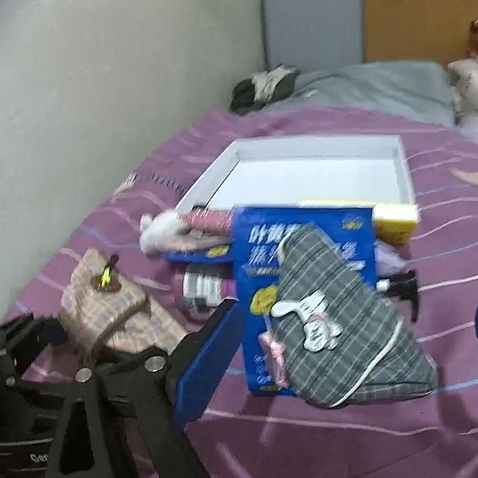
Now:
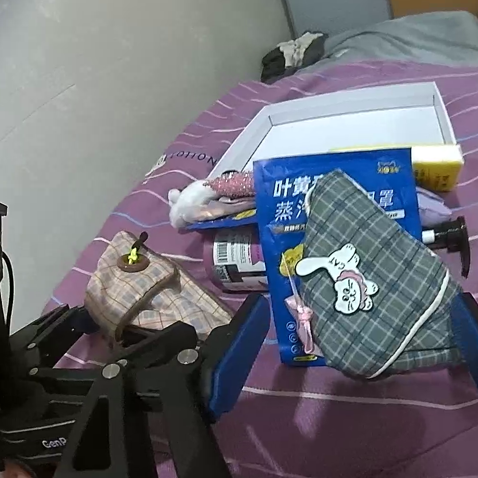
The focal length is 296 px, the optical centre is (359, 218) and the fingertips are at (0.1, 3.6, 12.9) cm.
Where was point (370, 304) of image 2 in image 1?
[334, 344]
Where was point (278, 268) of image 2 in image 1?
[250, 305]
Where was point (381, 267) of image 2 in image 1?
[344, 312]
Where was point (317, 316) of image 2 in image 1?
[288, 352]
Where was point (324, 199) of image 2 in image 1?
[297, 250]
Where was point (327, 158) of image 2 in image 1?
[299, 211]
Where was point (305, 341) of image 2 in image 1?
[277, 373]
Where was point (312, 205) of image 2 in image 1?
[286, 254]
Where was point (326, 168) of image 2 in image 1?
[298, 219]
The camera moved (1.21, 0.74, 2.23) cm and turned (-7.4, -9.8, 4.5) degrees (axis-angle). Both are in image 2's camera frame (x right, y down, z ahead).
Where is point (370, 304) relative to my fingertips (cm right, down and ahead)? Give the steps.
In image 1: (334, 344)
Lens distortion: too large to triangulate
Depth by eye: about 12.8 cm
Right of the camera: about 0.5 cm
Down from the camera: about 3.9 cm
From the fingertips = (right, down, depth) - fingertips = (0.5, 3.9, 12.8) - (0.1, 3.6, 12.9) = (0.4, 0.3, -0.1) cm
Is that point where the fingertips would close? yes
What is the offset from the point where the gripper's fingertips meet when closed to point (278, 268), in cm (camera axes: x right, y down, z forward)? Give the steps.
In image 1: (250, 305)
Lens distortion: too large to triangulate
Depth by eye: about 16.3 cm
Right of the camera: about -4.6 cm
Down from the camera: about 2.9 cm
From the fingertips = (right, down, depth) - fingertips = (-4.6, 2.9, 16.3) - (0.1, 3.6, 12.9) = (-4.7, -0.7, 3.4) cm
Is that point where the fingertips would close? no
